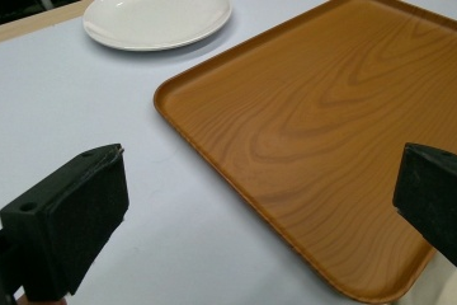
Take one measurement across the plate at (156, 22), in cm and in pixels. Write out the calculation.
True size ≈ 18.0 cm
Edges: (83, 25), (222, 25)
Size in the image = 222 - 83 = 139 px
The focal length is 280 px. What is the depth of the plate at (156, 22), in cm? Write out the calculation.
Distance = focal length · true size / size in the image = 280 · 18.0 / 139 = 36.3 cm
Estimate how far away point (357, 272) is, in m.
0.18
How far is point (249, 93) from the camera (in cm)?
28.7
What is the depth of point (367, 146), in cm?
24.4
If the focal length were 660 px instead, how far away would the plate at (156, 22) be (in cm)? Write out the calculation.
Distance = focal length · true size / size in the image = 660 · 18.0 / 139 = 85.5 cm
